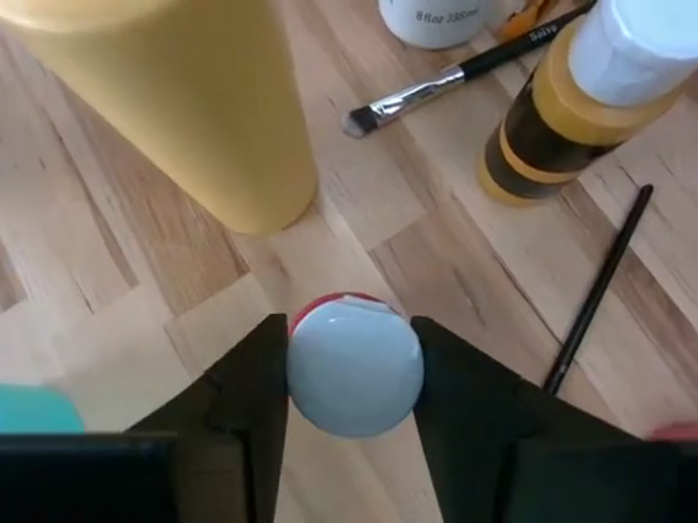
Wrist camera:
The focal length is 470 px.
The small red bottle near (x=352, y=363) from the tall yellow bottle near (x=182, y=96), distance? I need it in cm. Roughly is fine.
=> The segment joining the small red bottle near (x=352, y=363) and the tall yellow bottle near (x=182, y=96) has a length of 6 centimetres.
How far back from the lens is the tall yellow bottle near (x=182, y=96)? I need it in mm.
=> Looking through the camera, the tall yellow bottle near (x=182, y=96) is about 89 millimetres away.
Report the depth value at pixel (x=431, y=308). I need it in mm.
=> The z-distance from the camera to pixel (x=431, y=308) is 191 millimetres.
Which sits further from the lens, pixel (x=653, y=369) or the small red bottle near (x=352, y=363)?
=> Of the small red bottle near (x=352, y=363) and pixel (x=653, y=369), the camera is farther from pixel (x=653, y=369).
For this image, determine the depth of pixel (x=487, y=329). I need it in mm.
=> The range from the camera to pixel (x=487, y=329) is 189 millimetres.
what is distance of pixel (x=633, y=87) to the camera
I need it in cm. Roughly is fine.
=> From where the picture was taken, pixel (x=633, y=87) is about 11 centimetres away.
